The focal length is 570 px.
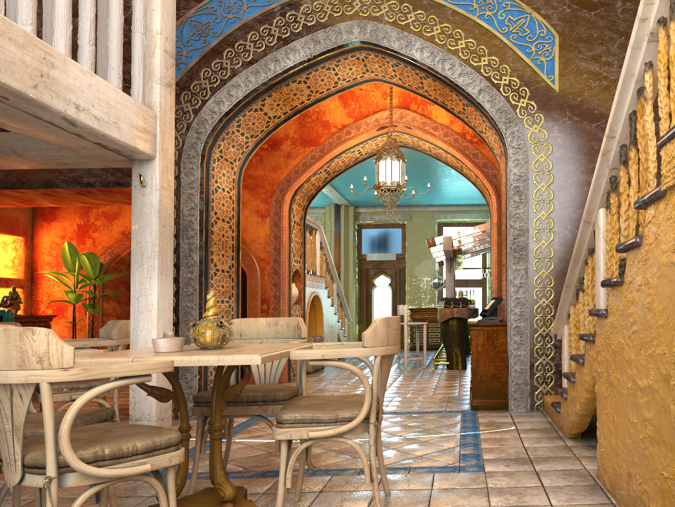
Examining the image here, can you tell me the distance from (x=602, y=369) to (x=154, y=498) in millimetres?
3075

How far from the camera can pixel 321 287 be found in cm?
1266

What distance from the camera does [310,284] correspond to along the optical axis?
11.8 meters

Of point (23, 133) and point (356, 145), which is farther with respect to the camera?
point (356, 145)

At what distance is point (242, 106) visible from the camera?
7.44 meters

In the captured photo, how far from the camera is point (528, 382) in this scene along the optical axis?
623 cm

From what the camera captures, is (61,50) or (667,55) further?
(61,50)

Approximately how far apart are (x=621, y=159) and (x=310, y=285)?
8.80m

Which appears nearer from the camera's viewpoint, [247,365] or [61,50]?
[247,365]

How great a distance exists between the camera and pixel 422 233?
17755 millimetres

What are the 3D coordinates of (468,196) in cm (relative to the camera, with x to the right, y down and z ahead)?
(369, -165, 1624)

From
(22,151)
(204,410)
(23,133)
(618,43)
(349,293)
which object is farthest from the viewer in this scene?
(349,293)

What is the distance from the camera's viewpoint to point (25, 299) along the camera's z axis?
442 inches

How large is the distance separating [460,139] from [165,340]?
7667 mm

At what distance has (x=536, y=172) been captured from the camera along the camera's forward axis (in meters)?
6.55

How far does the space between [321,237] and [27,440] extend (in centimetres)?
1034

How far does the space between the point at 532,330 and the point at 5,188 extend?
6444 millimetres

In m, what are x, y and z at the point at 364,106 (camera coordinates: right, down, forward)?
(0.44, -2.51, 10.20)

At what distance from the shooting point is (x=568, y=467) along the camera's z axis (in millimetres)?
3912

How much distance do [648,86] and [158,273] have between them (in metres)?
3.91

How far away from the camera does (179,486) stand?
3.42 metres

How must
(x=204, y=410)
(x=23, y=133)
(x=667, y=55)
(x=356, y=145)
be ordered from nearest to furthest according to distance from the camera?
(x=667, y=55), (x=204, y=410), (x=23, y=133), (x=356, y=145)

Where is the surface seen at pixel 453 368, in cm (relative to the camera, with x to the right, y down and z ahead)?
(229, 227, 1107)
